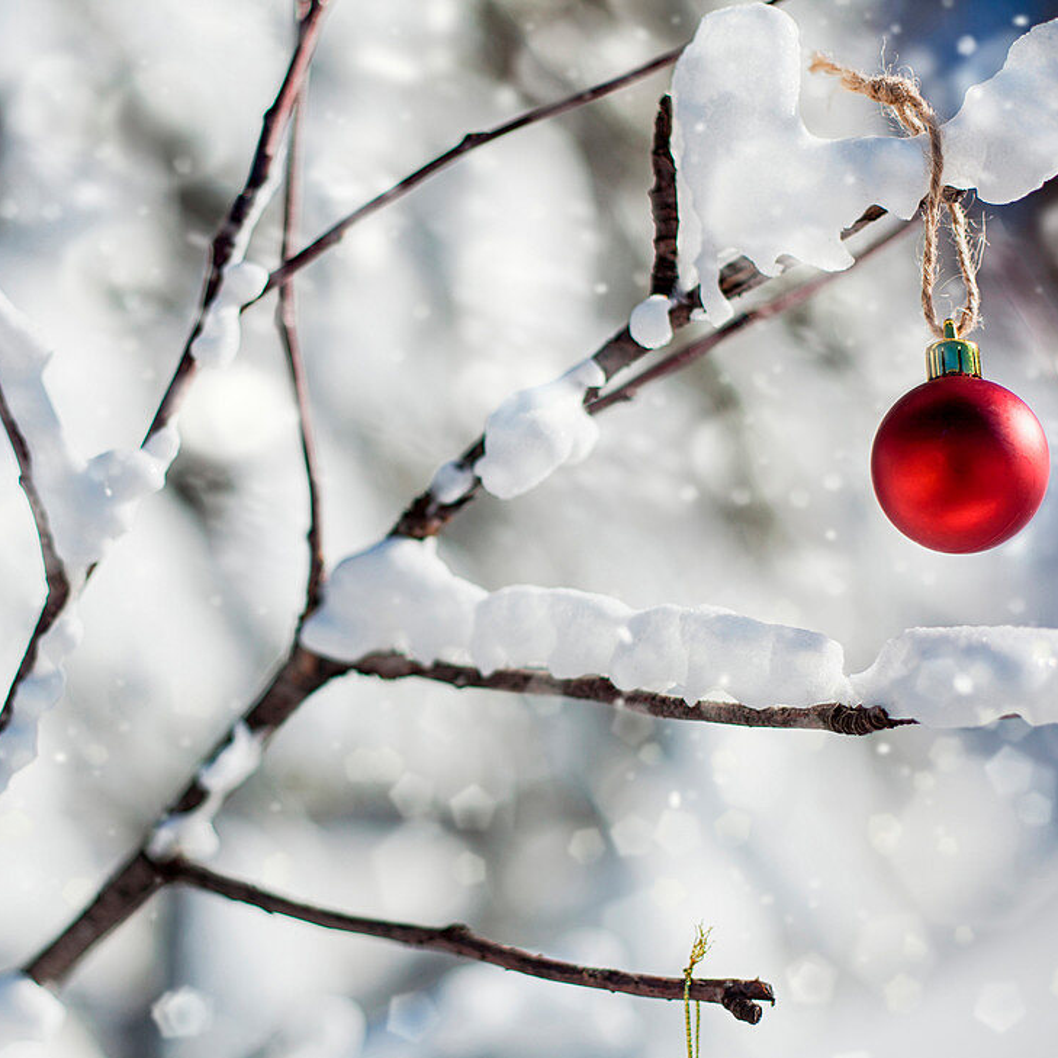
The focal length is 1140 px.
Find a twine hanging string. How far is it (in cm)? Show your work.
Position in the image: (935, 186)
Endpoints: (881, 77), (977, 322)
Size in pixels = √((977 - 881)² + (322 - 77)²) = 263 px
Actual size ≈ 5.2 cm
Distance from the camera = focal length · actual size / size in pixels = 1140 · 5.2 / 263 = 22.5 cm
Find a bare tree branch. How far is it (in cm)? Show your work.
Position in the image: (325, 671)
Endpoints: (32, 965), (900, 231)
Size in pixels = √((900 - 32)² + (965 - 231)²) = 1137 px
Actual size ≈ 28.5 cm
Distance from the camera = focal length · actual size / size in pixels = 1140 · 28.5 / 1137 = 28.6 cm
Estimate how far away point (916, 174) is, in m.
0.21
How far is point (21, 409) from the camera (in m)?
0.24
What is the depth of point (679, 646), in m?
0.23
